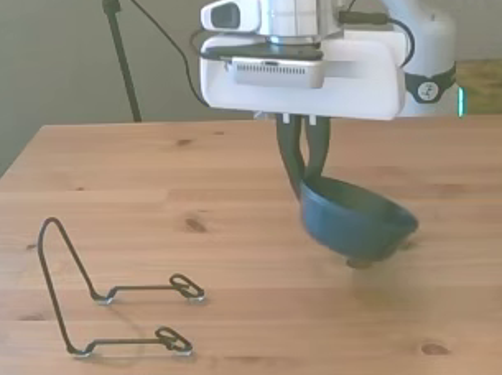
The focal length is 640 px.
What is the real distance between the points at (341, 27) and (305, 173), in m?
0.161
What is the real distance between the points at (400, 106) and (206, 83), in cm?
19.2
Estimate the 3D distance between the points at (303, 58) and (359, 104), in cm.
6.7
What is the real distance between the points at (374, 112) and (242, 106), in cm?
13.3
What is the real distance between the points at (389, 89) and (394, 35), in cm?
4.9
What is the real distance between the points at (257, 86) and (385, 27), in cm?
13.7
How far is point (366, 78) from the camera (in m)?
0.588
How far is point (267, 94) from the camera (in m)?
0.621
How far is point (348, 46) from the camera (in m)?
0.578
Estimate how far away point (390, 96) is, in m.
0.586
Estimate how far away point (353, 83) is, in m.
0.591
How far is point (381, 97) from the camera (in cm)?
59.0
